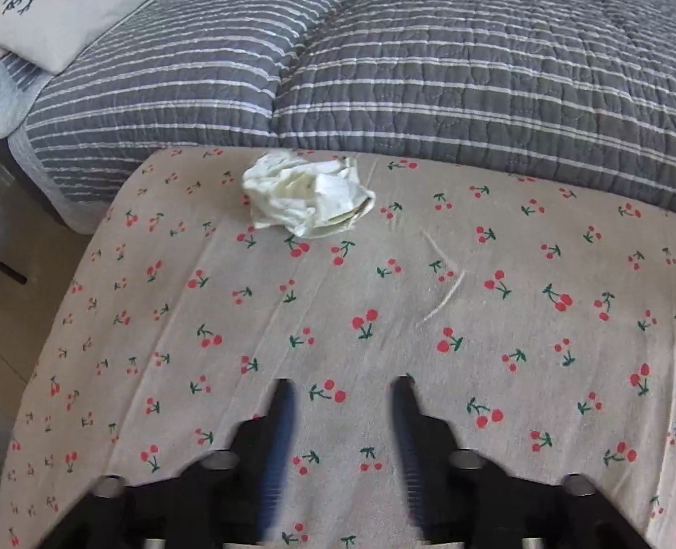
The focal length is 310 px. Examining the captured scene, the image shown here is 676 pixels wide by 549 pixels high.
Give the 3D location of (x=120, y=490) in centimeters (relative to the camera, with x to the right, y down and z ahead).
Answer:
(-4.6, 4.5, 5.8)

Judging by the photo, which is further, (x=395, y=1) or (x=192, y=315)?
(x=395, y=1)

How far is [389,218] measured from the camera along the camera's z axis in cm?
21.9

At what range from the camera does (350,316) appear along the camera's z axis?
7.70 inches

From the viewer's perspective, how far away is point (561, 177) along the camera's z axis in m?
0.214

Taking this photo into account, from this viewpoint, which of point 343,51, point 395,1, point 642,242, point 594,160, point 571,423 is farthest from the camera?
point 395,1

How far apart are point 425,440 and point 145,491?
0.069 metres

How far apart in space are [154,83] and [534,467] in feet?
1.403

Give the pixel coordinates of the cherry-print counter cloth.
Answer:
[496, 351]

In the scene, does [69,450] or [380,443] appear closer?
[380,443]

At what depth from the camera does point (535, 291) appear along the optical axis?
18.0 cm

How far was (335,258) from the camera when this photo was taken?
214 mm

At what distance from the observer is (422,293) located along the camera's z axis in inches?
7.59

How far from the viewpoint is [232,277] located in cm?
22.2

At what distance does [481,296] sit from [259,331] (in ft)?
0.401

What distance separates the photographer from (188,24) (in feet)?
1.154

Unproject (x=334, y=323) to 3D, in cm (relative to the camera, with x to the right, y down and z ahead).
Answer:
(-0.2, 2.6, 19.5)

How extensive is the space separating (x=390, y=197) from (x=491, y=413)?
0.460 ft

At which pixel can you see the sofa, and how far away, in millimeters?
(445, 72), 229 millimeters
